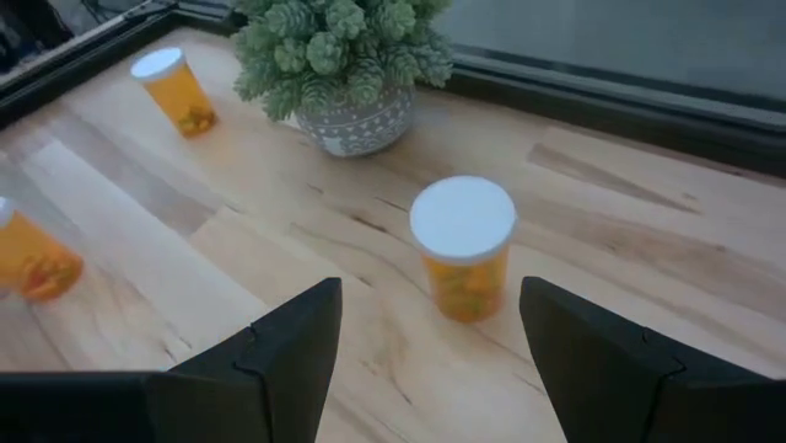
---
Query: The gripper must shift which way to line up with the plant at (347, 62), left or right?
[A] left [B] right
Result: [A]
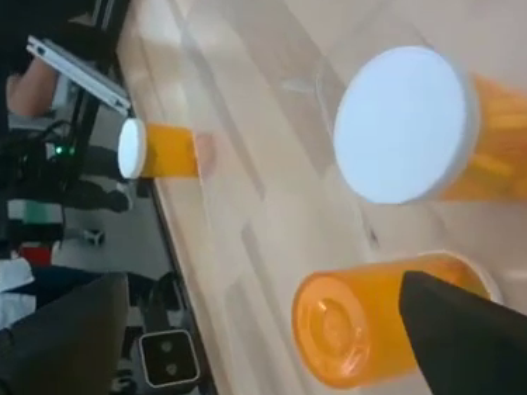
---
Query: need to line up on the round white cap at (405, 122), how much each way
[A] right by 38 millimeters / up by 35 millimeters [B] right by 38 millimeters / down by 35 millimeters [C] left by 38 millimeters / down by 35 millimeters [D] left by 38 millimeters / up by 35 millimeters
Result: [A]
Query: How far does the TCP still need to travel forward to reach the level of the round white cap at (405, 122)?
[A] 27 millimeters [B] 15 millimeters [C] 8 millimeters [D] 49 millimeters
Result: [A]
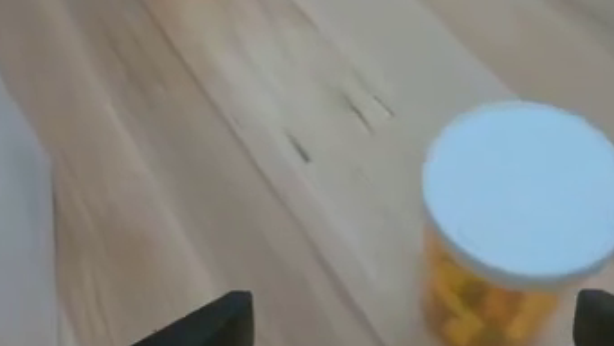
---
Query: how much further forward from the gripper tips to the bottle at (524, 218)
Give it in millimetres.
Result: 20 millimeters
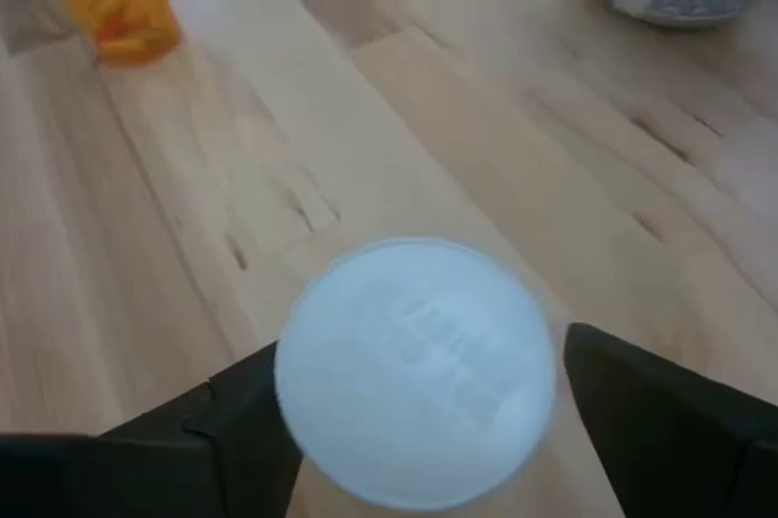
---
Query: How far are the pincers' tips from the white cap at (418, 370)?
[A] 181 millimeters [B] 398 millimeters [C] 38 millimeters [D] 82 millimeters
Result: [C]
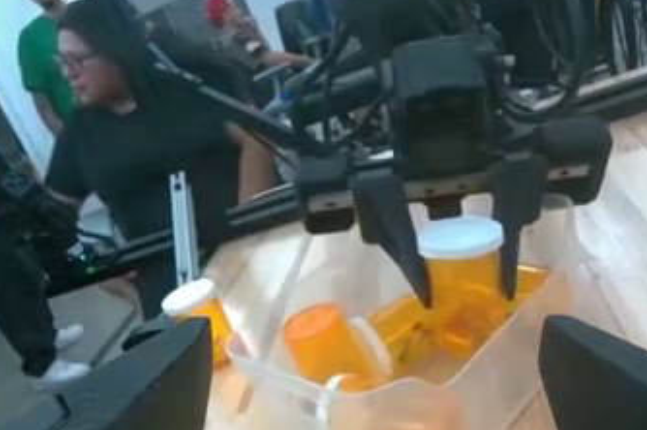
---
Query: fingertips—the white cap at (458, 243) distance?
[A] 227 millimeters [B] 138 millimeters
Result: [A]
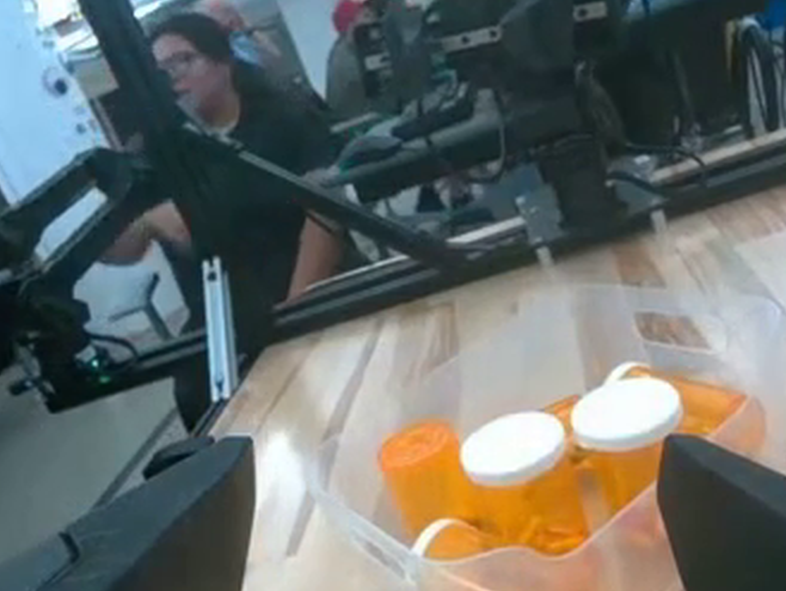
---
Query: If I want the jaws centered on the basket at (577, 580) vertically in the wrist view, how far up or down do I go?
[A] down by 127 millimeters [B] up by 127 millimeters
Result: [A]
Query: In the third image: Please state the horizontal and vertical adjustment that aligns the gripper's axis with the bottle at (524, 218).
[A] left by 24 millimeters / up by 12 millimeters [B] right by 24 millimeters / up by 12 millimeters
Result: [B]
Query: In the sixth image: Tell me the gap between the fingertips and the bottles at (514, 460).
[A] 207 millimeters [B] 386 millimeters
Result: [A]
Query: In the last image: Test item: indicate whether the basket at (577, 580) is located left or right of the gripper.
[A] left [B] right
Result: [B]
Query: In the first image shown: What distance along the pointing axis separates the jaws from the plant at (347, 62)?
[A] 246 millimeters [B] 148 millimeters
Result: [B]
